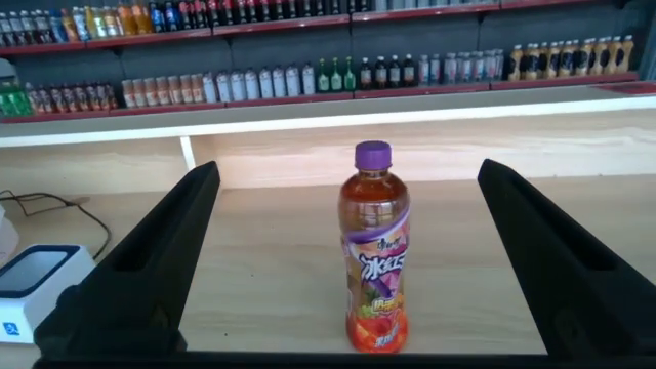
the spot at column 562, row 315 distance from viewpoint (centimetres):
8.0
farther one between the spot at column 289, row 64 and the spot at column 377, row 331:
spot at column 289, row 64
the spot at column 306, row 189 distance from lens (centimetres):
70.1
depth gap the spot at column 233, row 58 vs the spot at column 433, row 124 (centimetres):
162.9
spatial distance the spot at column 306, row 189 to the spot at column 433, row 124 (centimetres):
27.8
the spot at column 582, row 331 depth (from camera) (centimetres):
7.3
